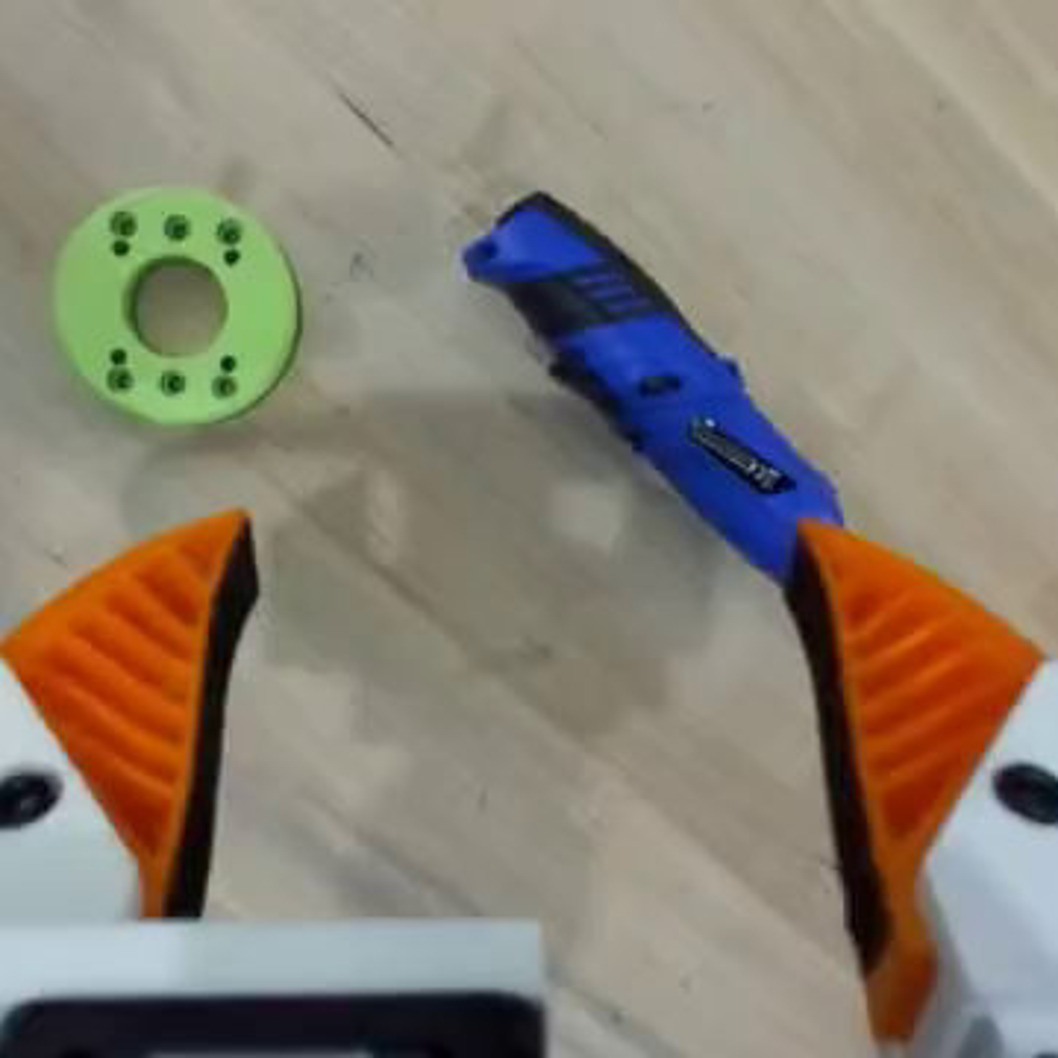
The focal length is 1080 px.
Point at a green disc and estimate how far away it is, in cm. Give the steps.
Location: (177, 310)
Edge pixels: (57, 307), (295, 307)
Apparent size = 295 - 57 = 238 px
Actual size ≈ 8.7 cm
Depth = focal length · actual size / apparent size = 1080 · 8.7 / 238 = 39.5 cm
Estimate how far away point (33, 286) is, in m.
0.414
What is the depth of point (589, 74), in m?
0.447
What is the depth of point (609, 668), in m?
0.473
